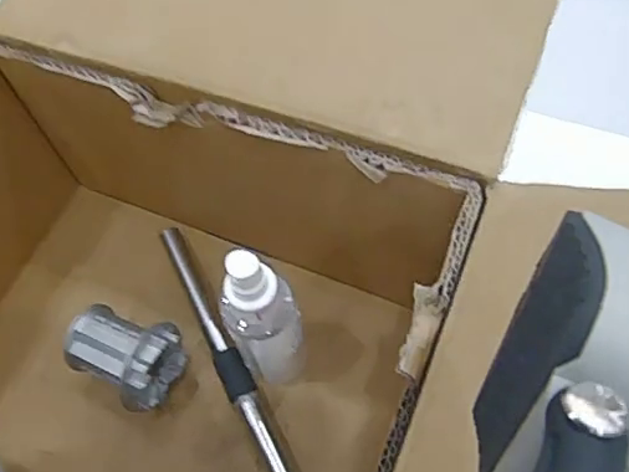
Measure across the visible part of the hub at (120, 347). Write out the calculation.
Actual span ≈ 7.3 cm
Edge pixels: (75, 318), (175, 382)
Span in pixels = sqrt((175 - 75)^2 + (382 - 318)^2) = 119 px
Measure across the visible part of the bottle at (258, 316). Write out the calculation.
Actual span ≈ 3.9 cm
Edge pixels: (226, 329), (296, 302)
Span in pixels = sqrt((296 - 226)^2 + (329 - 302)^2) = 75 px
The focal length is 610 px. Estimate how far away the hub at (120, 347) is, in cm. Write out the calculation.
Distance from the camera = focal length * actual span / span in pixels = 610 * 7.3 / 119 = 37.4 cm
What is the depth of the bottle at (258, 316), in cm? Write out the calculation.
Distance from the camera = focal length * actual span / span in pixels = 610 * 3.9 / 75 = 31.7 cm
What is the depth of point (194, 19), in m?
0.32
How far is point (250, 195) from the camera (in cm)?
37.2
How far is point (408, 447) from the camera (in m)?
0.21
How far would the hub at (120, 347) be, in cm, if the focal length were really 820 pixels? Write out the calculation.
Distance from the camera = focal length * actual span / span in pixels = 820 * 7.3 / 119 = 50.3 cm
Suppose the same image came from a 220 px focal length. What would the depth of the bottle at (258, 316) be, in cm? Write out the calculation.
Distance from the camera = focal length * actual span / span in pixels = 220 * 3.9 / 75 = 11.4 cm
